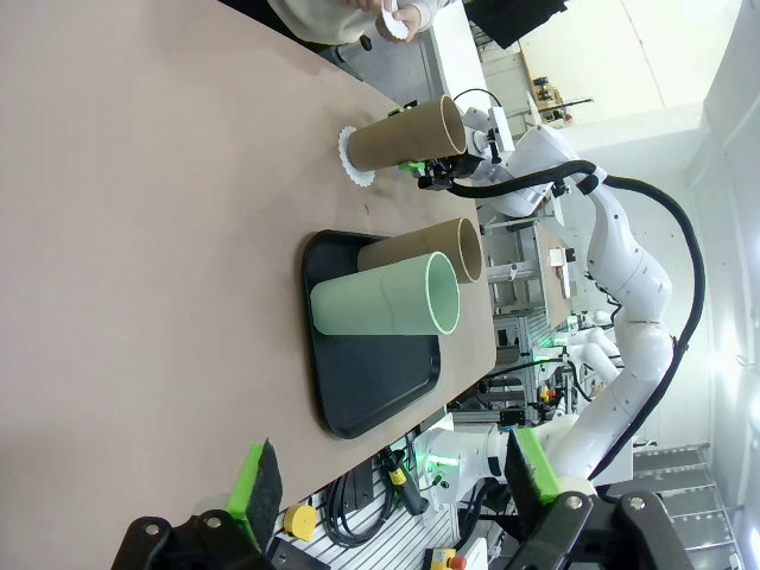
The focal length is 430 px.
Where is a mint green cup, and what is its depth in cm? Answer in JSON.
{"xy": [407, 297], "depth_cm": 42.0}
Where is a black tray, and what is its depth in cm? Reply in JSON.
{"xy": [368, 377], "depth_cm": 58.4}
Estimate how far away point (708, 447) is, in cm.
400.7
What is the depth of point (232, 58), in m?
0.432
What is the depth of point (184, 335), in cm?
35.2
